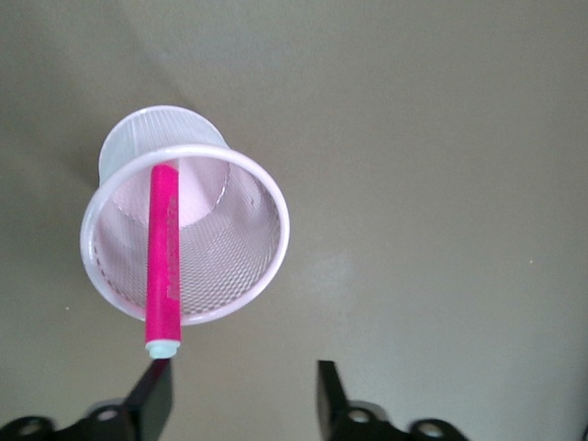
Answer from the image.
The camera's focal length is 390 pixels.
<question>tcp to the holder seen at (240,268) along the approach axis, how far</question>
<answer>2.1 inches</answer>
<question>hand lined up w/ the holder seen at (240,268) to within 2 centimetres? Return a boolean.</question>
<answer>false</answer>
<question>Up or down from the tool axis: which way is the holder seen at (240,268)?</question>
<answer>up</answer>
